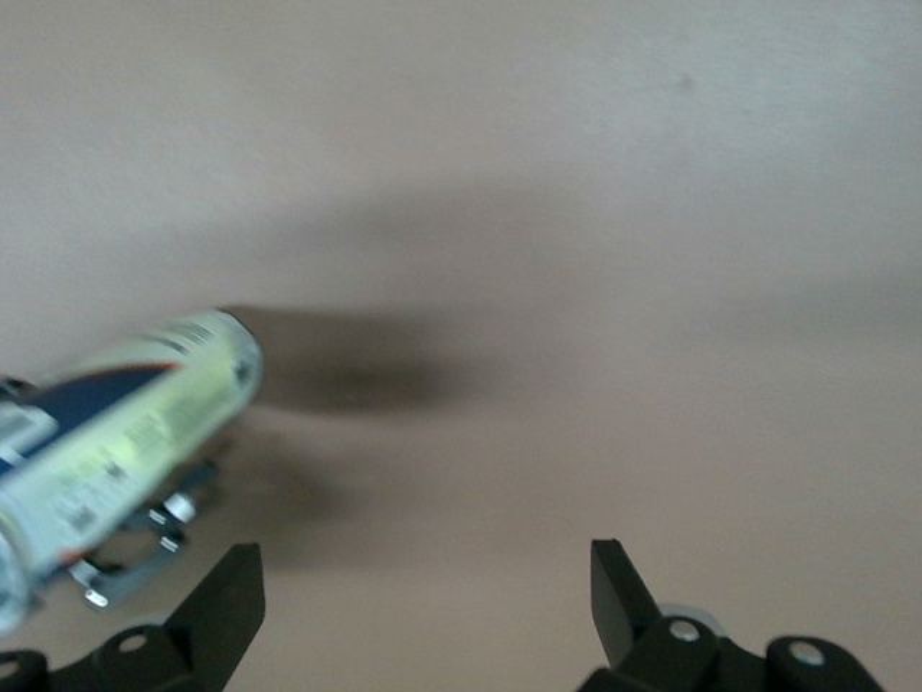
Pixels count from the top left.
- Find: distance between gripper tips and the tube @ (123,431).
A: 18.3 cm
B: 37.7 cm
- A
